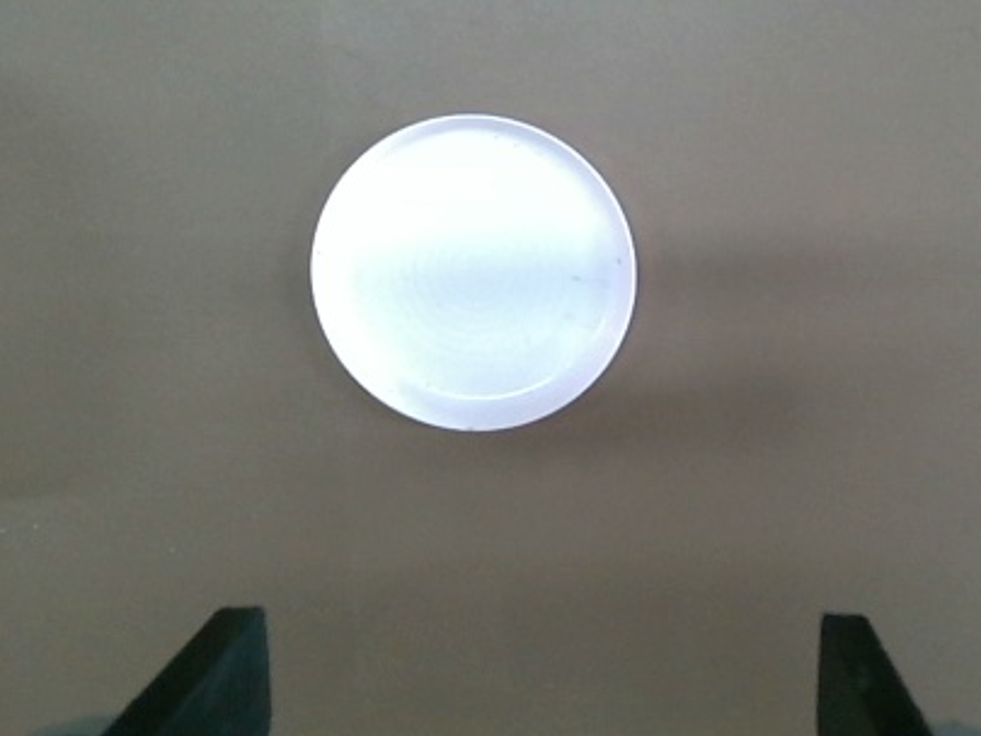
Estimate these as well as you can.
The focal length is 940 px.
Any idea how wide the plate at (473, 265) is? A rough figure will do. 19cm or so.
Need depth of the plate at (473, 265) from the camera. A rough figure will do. About 55cm from the camera.
